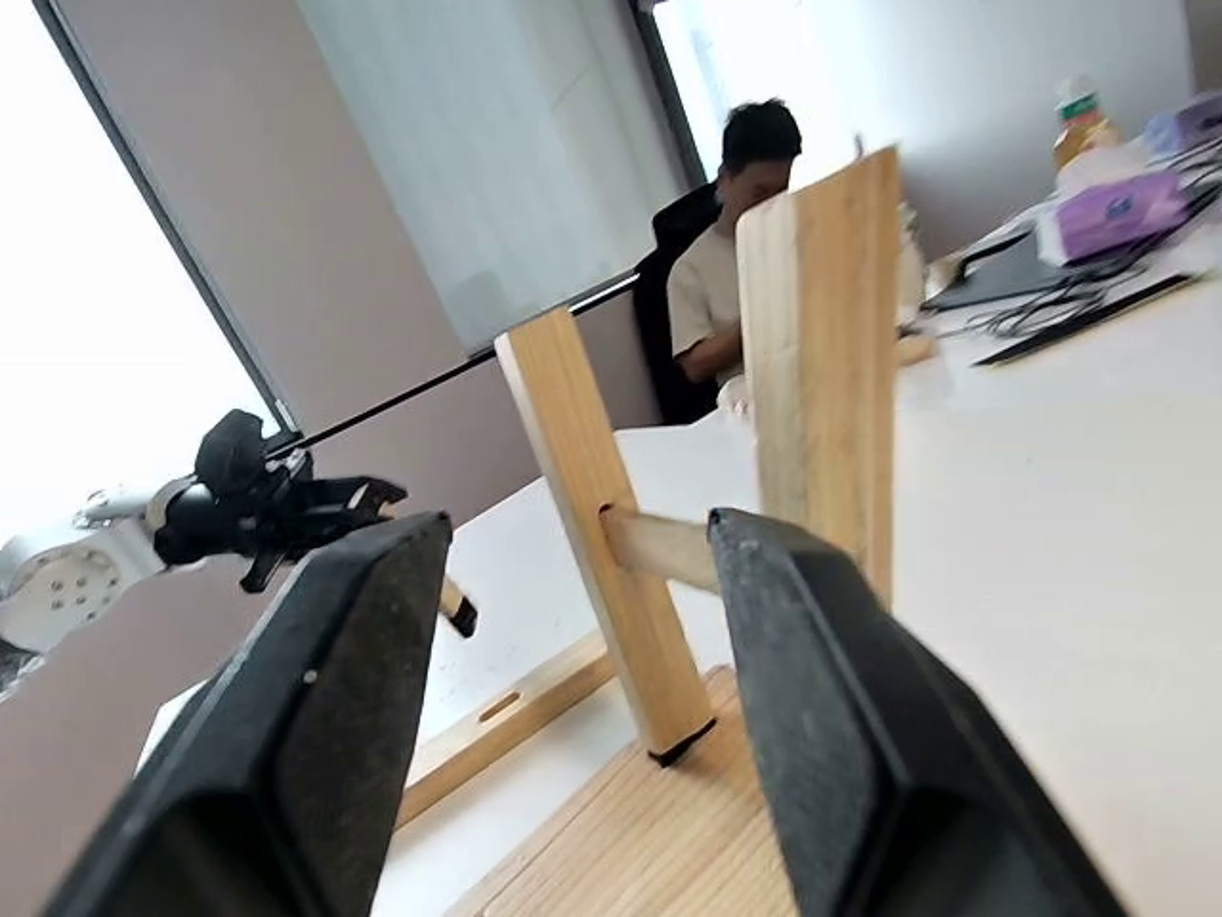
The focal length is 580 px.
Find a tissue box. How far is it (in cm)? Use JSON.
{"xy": [1104, 218], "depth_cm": 66.3}
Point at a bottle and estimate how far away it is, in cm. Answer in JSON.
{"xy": [1083, 125], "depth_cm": 74.5}
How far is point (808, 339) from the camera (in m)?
0.135
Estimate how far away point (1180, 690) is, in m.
0.223
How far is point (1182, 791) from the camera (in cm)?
19.2
